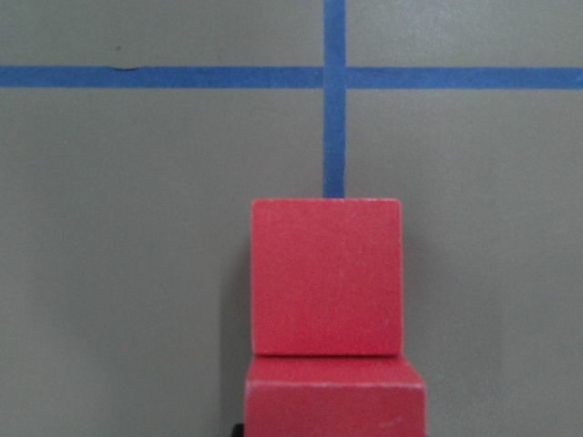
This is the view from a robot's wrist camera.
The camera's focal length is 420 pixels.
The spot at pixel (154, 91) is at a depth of 19.3 centimeters.
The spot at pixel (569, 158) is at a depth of 18.8 centimeters.
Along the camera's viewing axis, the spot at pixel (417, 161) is 18.9 centimeters out.
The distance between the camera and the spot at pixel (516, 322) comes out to 18.5 centimeters.
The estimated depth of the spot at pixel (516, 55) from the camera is 19.0 centimeters.
